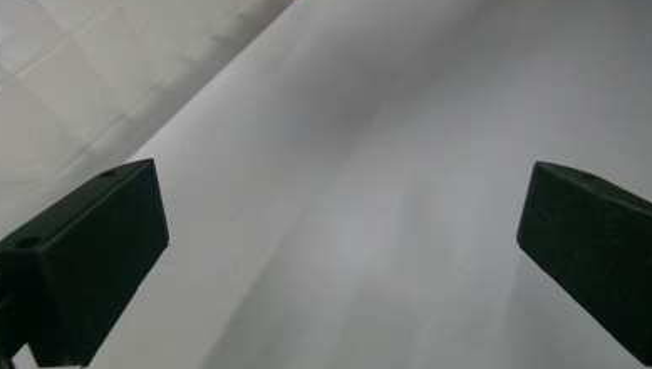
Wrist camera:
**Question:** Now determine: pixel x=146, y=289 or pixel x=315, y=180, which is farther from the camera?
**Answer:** pixel x=315, y=180

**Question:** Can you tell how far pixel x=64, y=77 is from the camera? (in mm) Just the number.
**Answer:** 144

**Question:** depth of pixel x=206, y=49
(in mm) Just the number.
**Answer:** 213

